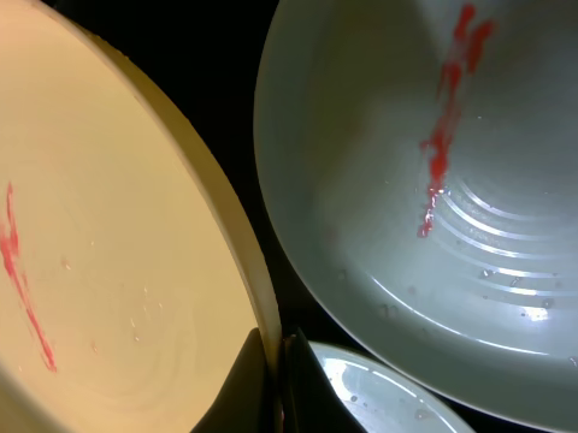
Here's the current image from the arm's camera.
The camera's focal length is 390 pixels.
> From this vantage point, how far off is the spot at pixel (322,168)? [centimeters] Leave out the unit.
16
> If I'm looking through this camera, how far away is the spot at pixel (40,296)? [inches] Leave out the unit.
5
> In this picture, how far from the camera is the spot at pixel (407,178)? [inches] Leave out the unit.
6
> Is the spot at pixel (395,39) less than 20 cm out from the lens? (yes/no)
Yes
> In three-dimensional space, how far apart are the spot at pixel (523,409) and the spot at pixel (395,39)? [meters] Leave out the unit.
0.14
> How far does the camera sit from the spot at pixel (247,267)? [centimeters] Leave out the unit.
8
